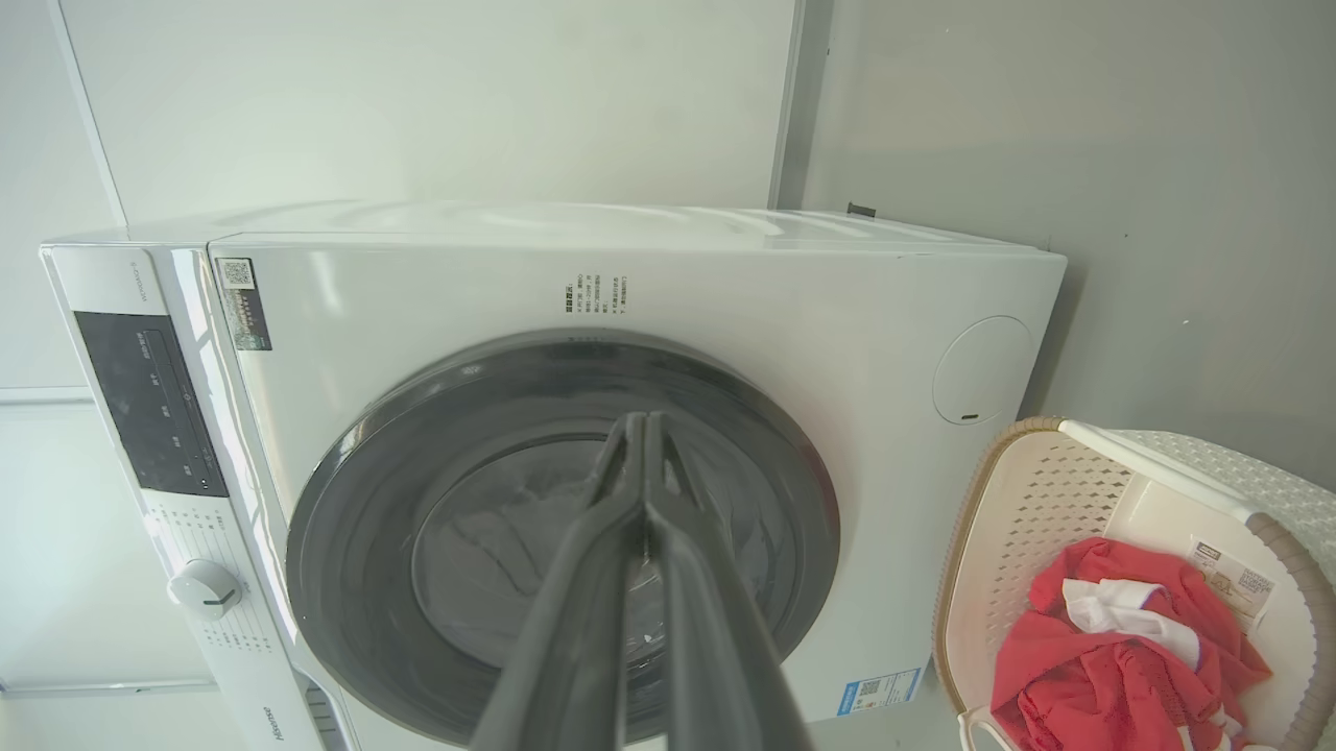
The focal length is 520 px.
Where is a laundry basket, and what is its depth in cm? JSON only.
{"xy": [1111, 486], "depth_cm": 42.0}
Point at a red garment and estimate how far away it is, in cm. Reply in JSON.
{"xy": [1097, 692], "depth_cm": 35.1}
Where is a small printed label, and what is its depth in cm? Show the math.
Location: (879, 692)
Edges: (841, 700), (916, 684)
Apparent span = √((916 - 841)² + (700 - 684)²) = 77 px
Real span ≈ 10.4 cm
Depth = focal length · real span / apparent span = 520 · 10.4 / 77 = 70.2 cm
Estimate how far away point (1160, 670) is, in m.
0.332
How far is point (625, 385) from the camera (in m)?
0.411
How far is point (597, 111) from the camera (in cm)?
87.1
